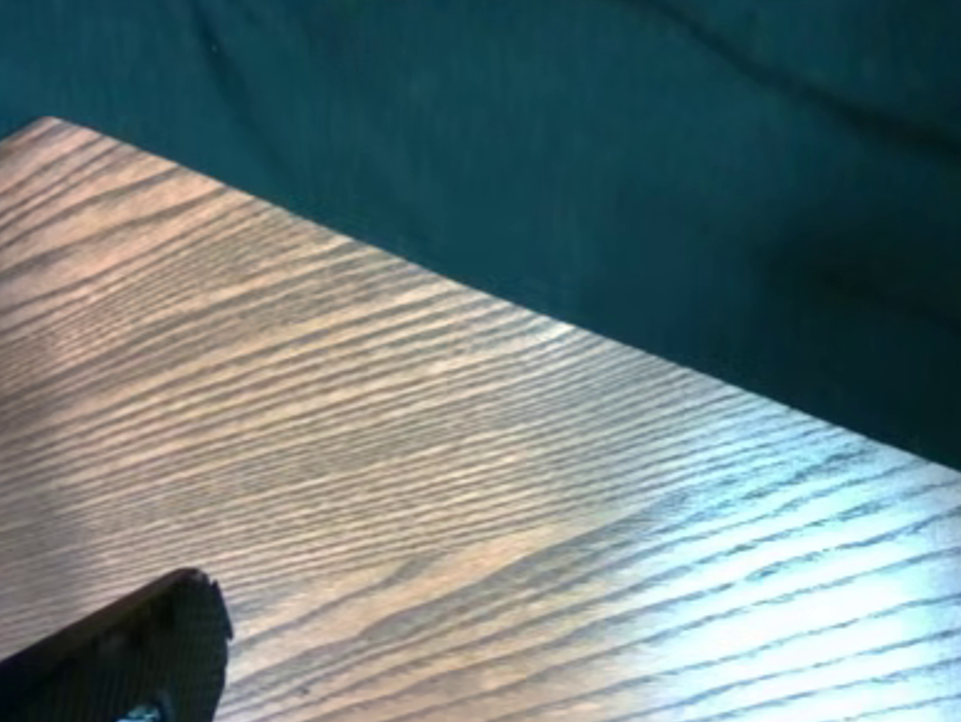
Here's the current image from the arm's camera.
Quick one: gripper-relative move to the cloth @ 915,142, all three components? Report lengths in mm. Leave out the unit. Count right and up and forward as positive. Answer: (+66, +36, +96)
